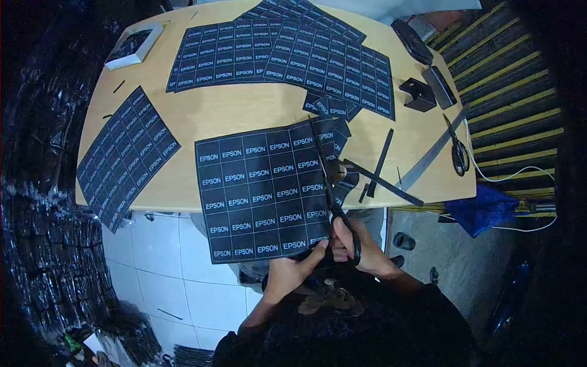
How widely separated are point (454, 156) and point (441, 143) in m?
0.066

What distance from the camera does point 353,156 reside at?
0.325 meters

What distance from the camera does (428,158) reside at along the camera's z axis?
348 mm

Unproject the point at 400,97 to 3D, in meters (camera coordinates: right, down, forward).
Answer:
(0.282, -0.210, 0.349)

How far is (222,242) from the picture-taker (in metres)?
0.288

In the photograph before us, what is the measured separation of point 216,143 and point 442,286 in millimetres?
2329

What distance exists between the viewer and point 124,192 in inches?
10.76

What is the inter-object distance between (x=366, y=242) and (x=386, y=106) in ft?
0.969

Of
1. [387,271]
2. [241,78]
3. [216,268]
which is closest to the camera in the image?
[387,271]

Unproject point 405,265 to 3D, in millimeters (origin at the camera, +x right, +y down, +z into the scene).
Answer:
(973, 638, 1149)

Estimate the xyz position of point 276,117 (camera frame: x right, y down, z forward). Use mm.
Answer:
(-11, -118, 312)

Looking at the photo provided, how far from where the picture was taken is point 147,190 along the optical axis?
91.5 cm

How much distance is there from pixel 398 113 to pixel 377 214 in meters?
0.431

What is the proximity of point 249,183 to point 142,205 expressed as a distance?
1029 millimetres

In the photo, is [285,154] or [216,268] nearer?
[285,154]

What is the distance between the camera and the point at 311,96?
1.057 ft

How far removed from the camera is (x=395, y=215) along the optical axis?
46.12 inches

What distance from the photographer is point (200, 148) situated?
0.973 feet

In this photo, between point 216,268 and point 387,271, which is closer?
point 387,271

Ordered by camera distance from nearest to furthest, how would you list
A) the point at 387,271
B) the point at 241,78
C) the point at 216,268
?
the point at 387,271, the point at 241,78, the point at 216,268

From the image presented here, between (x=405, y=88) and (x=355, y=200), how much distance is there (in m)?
0.319

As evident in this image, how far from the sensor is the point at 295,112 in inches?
12.48
